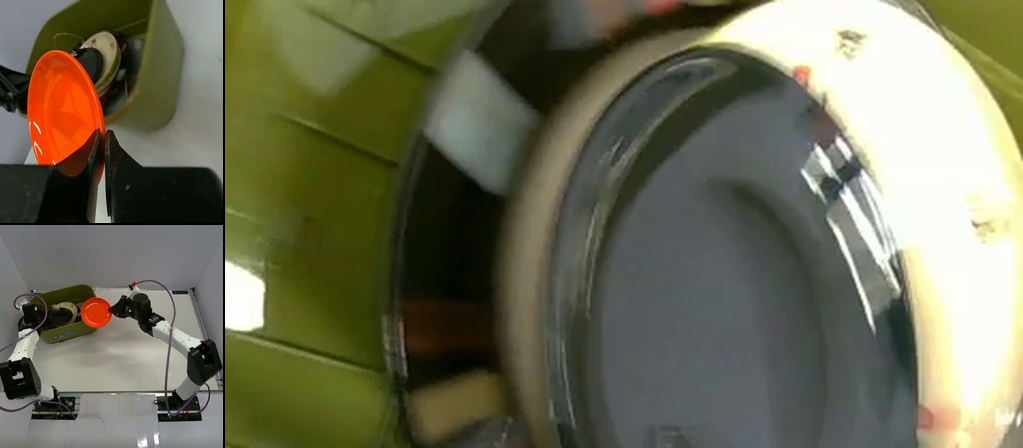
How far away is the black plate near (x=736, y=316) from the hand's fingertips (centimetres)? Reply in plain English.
The distance separating the black plate near (x=736, y=316) from the fingertips is 7.8 centimeters.

